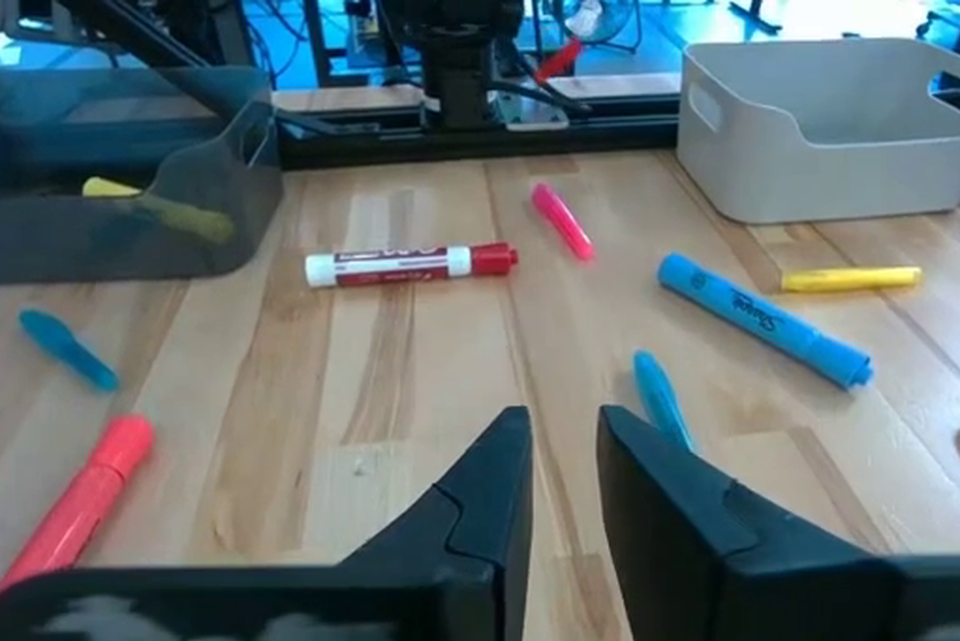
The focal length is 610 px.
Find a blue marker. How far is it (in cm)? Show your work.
Position in the image: (840, 359)
Opposite edges: (664, 263), (870, 379)
Size in the image = sqrt((870 - 664)**2 + (379 - 263)**2) = 236 px
Real size ~ 11.9 cm
Depth = focal length * real size / size in the image = 610 * 11.9 / 236 = 30.8 cm
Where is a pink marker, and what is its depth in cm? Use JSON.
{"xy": [551, 207], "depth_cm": 41.1}
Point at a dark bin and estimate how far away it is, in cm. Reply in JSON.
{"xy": [25, 130], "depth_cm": 41.9}
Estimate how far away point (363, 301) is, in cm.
34.7
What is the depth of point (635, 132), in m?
0.494
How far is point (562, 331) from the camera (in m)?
0.326
